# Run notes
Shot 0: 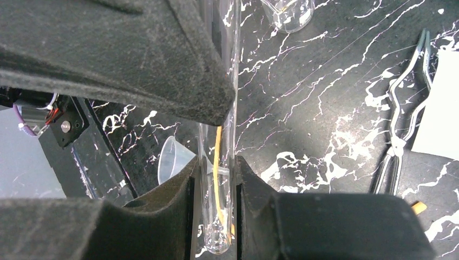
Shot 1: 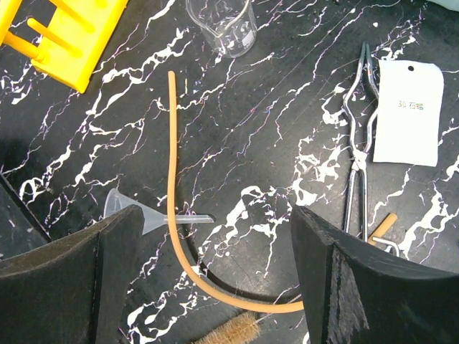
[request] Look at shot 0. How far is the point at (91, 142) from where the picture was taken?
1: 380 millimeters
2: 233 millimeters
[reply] 1: 380 millimeters
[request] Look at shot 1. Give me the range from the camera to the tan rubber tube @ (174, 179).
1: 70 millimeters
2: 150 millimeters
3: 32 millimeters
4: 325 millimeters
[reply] 4: 325 millimeters
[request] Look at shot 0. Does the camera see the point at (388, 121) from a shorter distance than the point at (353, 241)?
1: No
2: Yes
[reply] 1: No
